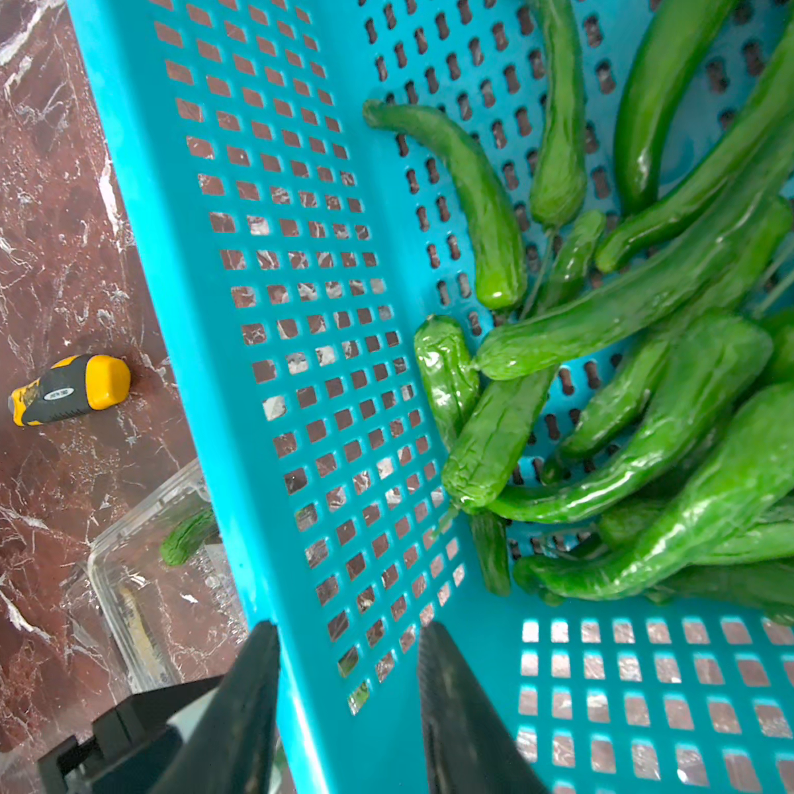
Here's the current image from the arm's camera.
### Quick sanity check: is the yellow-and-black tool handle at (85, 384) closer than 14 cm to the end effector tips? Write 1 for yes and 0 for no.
0

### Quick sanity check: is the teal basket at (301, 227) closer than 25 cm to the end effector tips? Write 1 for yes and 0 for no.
1

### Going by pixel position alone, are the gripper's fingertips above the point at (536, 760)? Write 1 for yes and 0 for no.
1

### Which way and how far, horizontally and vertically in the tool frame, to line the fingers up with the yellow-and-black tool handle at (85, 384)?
16.9 cm to the left and 3.7 cm down

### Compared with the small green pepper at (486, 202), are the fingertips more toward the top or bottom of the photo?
bottom

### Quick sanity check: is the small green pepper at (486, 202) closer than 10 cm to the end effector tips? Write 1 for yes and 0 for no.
0

